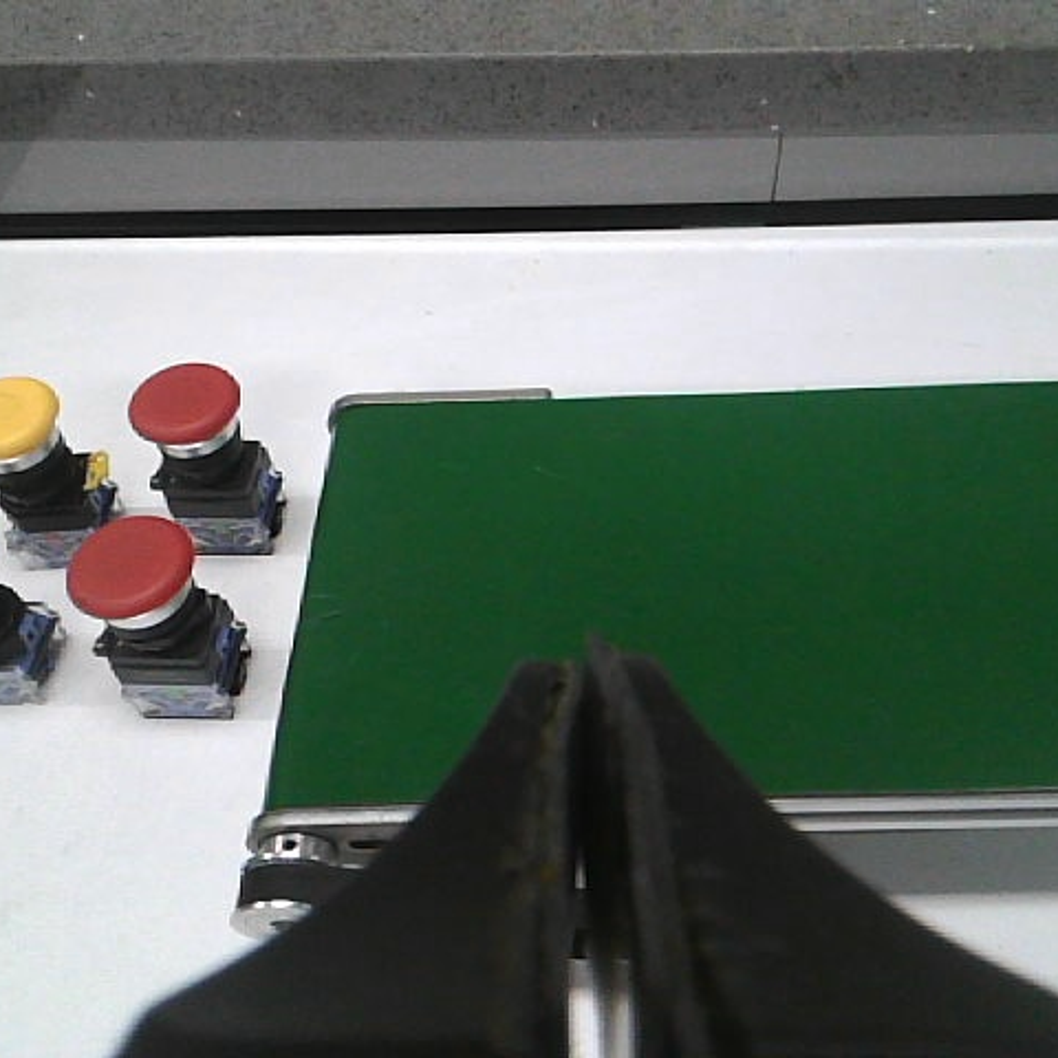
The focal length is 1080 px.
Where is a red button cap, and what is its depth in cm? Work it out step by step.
Location: (181, 406)
Endpoints: (131, 404), (239, 404)
Size in pixels = 239 - 131 = 108 px
Actual size ≈ 3.7 cm
Depth = focal length × actual size / size in pixels = 1080 × 3.7 / 108 = 37.0 cm
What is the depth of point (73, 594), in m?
0.328
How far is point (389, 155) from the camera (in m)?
0.529
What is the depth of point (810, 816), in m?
0.287
